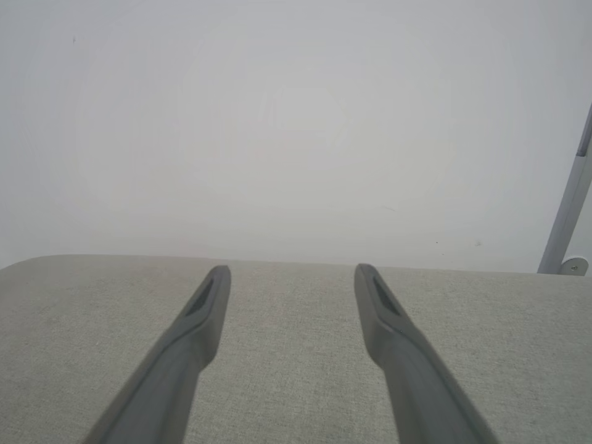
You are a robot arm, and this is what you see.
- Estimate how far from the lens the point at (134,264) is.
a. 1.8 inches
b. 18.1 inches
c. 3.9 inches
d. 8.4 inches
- b
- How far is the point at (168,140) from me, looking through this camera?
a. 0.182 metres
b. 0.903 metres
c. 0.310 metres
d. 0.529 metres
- d
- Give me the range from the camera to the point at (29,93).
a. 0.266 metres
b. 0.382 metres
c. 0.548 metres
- c
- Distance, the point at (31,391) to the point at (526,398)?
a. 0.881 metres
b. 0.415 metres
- b
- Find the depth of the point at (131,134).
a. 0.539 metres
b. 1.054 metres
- a
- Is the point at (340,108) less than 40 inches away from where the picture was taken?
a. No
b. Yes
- b
